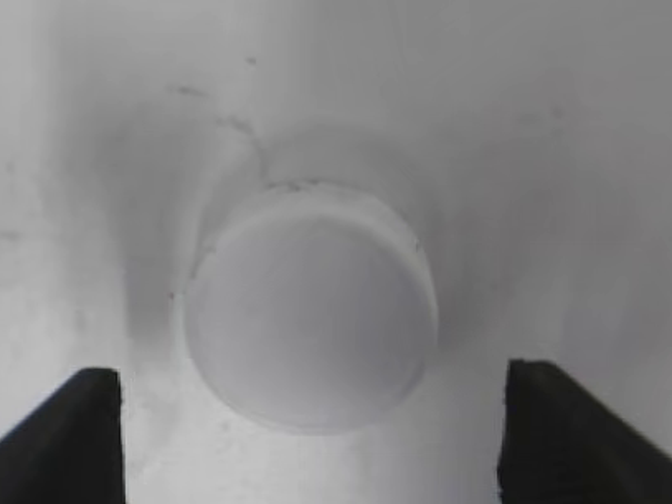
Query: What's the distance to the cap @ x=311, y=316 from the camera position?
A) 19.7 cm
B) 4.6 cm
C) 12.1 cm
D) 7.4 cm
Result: C)
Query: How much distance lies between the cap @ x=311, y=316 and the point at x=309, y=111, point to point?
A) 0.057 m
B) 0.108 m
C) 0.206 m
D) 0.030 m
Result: D)
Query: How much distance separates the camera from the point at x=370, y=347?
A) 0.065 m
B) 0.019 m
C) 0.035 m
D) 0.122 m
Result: D)
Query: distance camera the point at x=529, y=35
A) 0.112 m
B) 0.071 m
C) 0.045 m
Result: A)
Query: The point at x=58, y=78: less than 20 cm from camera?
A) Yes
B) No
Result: A)
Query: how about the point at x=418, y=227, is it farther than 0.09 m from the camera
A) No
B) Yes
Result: B)
